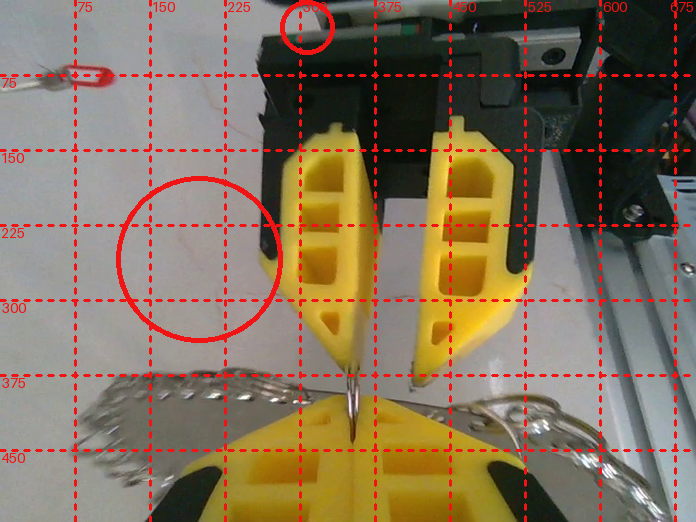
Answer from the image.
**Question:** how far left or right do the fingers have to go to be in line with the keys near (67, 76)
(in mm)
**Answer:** left: 246 mm

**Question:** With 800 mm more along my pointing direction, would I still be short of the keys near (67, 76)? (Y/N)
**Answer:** N

